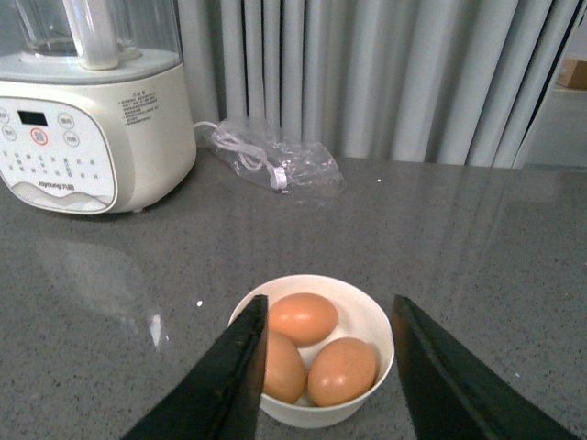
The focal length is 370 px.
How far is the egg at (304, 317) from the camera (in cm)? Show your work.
Physical size: about 4.7 cm
Endpoints: (277, 301), (329, 333)
Apparent size = sqrt((329 - 277)^2 + (333 - 301)^2) = 61 px
Distance = focal length * physical size / apparent size = 370 * 4.7 / 61 = 28.5 cm
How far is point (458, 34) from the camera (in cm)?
55.4
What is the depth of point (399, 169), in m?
0.630
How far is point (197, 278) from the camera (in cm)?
37.5
